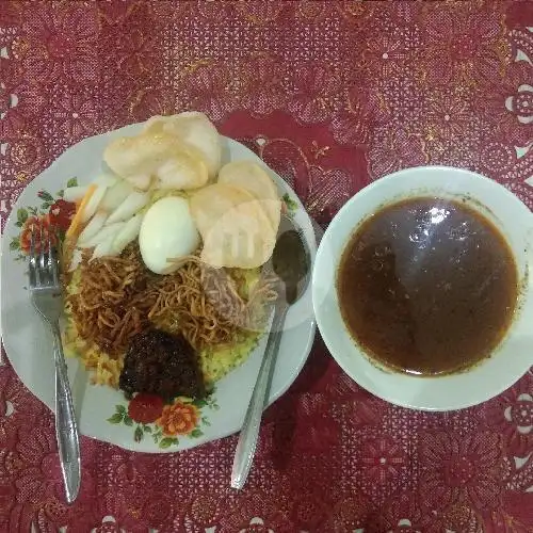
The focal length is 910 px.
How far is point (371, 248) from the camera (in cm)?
60.4
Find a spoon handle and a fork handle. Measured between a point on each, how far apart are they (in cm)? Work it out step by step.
Spoon handle: pixel (257, 403), depth ≈ 61.6 cm
Fork handle: pixel (65, 422), depth ≈ 62.2 cm
Difference across the image ≈ 13.2 cm
Depth difference = 62.2 - 61.6 = 0.6 cm
Distance = √(difference across the image² + depth difference²) = √(13.2² + 0.6²) = 13.2 cm
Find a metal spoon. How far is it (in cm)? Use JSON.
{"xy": [289, 295], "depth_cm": 63.3}
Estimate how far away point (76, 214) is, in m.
0.642
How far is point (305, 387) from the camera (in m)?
0.653
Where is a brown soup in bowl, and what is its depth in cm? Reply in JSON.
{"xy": [426, 287], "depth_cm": 59.9}
